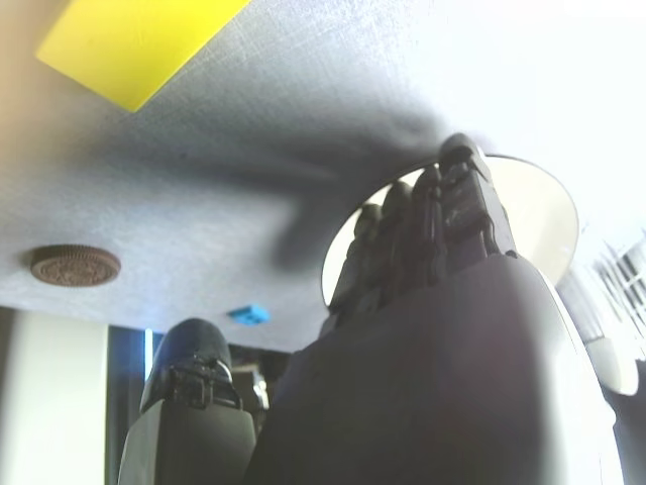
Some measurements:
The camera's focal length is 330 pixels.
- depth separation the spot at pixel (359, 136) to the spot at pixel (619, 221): 22.0 cm
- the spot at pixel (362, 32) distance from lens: 11.9 cm
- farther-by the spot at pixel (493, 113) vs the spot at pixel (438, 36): 4.5 cm
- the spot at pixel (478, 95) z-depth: 16.0 cm
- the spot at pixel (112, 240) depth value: 19.3 cm
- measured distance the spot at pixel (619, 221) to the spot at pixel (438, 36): 38.7 cm
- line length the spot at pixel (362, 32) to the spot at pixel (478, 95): 7.1 cm
